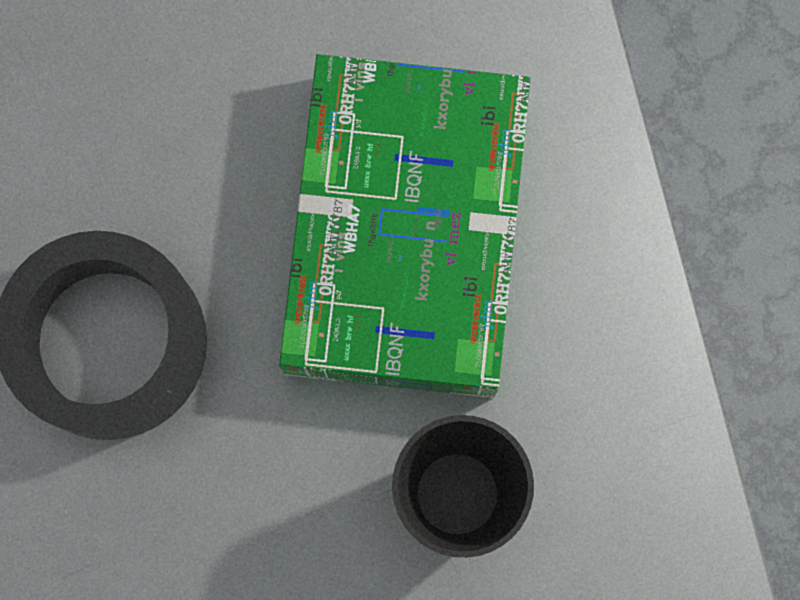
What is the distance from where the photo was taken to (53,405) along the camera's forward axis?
0.996 m

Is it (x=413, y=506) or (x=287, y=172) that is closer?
(x=413, y=506)

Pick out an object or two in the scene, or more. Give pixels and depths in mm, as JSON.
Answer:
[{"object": "cup", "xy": [463, 486], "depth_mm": 1034}]

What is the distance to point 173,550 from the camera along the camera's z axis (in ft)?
3.391

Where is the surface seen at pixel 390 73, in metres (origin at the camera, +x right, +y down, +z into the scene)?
(-0.005, -0.120, 1.019)

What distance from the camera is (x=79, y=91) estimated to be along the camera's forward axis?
1.069m

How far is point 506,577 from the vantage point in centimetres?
103.1

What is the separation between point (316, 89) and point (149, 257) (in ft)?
0.410

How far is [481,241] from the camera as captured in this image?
100.6cm

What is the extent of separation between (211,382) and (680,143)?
968 mm

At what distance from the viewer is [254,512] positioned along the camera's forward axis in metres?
1.036

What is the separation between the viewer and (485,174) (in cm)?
101.1

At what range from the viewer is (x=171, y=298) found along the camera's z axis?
3.294 feet

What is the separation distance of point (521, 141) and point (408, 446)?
0.182m

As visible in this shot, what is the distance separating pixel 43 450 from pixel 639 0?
3.489 feet

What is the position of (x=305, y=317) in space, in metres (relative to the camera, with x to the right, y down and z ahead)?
(-0.049, 0.009, 1.001)
